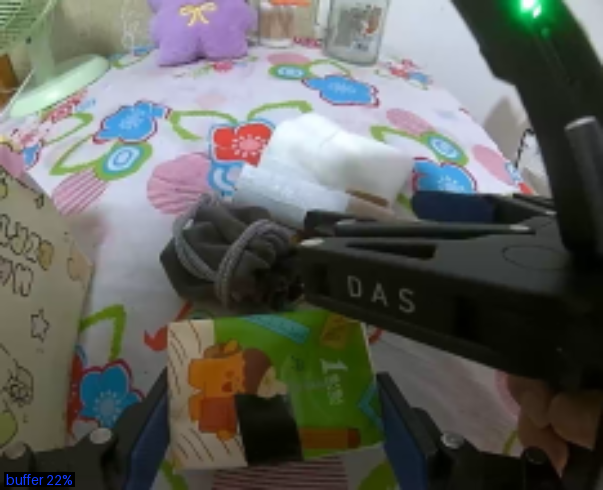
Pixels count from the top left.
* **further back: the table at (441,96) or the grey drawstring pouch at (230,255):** the table
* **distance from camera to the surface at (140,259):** 6.3 inches
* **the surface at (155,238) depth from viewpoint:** 6.8 inches
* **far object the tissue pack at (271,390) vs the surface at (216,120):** the surface at (216,120)
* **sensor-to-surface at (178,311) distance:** 5.7 inches
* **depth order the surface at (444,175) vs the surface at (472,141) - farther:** the surface at (472,141)
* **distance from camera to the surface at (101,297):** 5.7 inches
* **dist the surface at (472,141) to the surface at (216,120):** 10.3 inches
